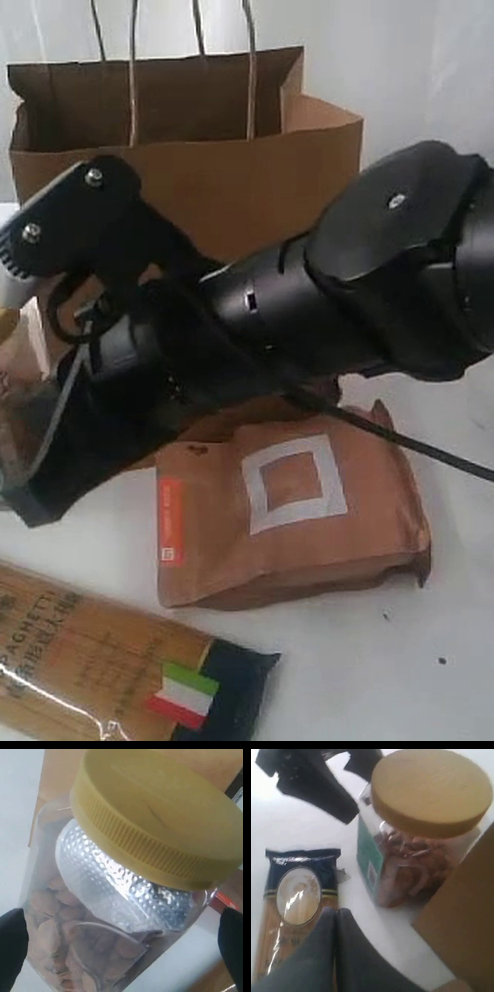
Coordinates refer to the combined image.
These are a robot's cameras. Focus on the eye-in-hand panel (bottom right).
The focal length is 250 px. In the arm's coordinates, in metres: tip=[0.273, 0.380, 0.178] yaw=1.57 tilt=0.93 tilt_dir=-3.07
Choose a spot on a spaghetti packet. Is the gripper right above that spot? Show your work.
Spaghetti packet: pixel (299, 896)
Going straight down, the gripper lands at: (346, 977)
Offset right in the image ~ -0.052 m
Offset up in the image ~ 0.081 m
Image right, in the arm's axes = (cos(yaw), sin(yaw)) = (cos(1.57), sin(1.57)) = (0.001, 1.000)
Image up, in the arm's axes = (-sin(yaw), cos(yaw)) = (-1.000, 0.001)
Move = offset right * image right + offset up * image up = -0.052 * (0.001, 1.000) + 0.081 * (-1.000, 0.001) = (-0.081, -0.052) m
Goal = tip + move = (0.273, 0.380) + (-0.081, -0.052) = (0.192, 0.328) m
Length of the move = sqrt((-0.081)**2 + (-0.052)**2) = 0.096 m
Lined up (within 0.02 m)? 0.096 >= 0.02, so no
